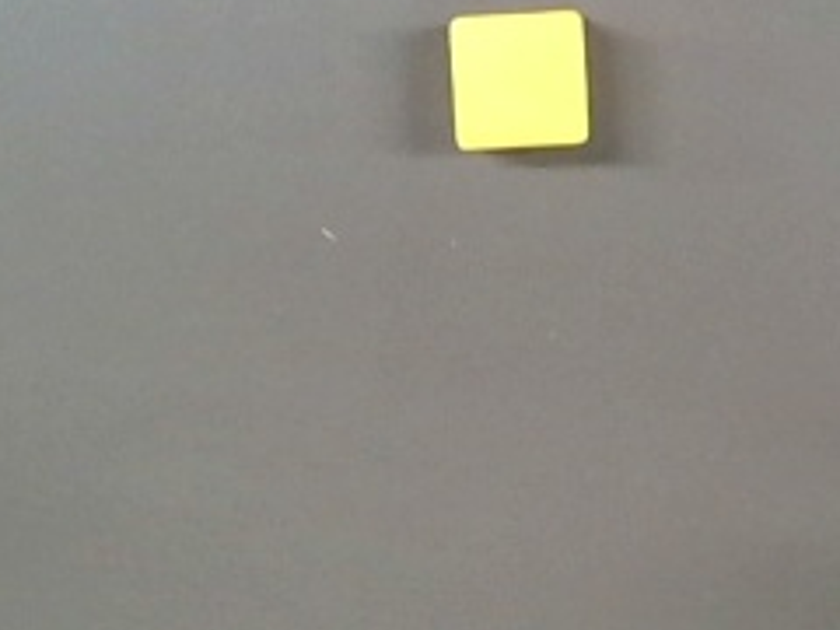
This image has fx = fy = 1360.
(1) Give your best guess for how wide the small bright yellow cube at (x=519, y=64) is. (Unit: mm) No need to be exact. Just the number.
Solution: 50
